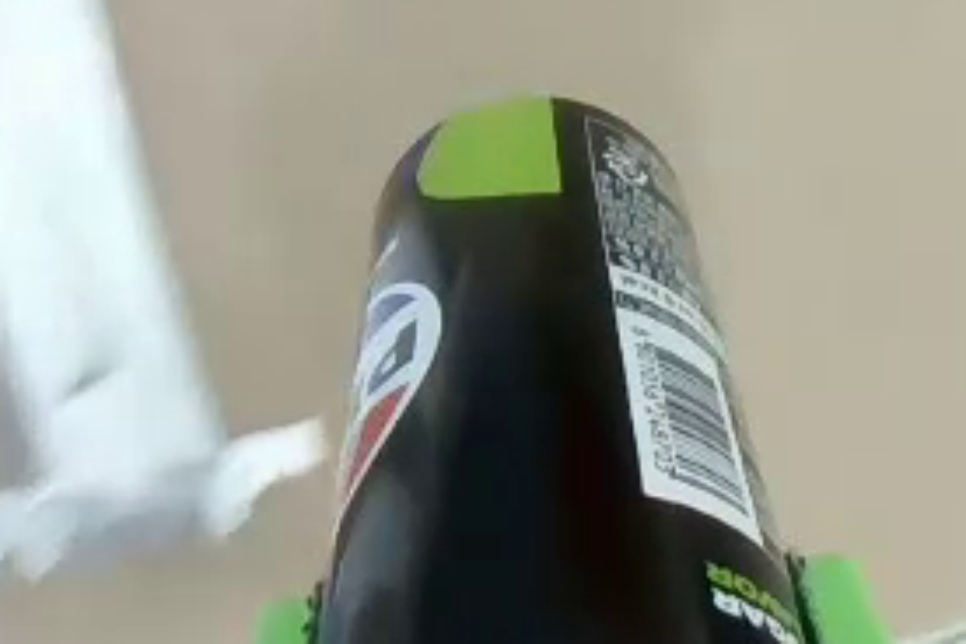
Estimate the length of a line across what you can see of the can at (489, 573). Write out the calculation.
Actual size: about 4.8 cm
Edges: (324, 594), (772, 538)
Size in the image = sqrt((772 - 324)^2 + (594 - 538)^2) = 451 px
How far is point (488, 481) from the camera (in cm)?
12.8
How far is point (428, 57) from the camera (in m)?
0.423
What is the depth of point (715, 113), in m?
0.436
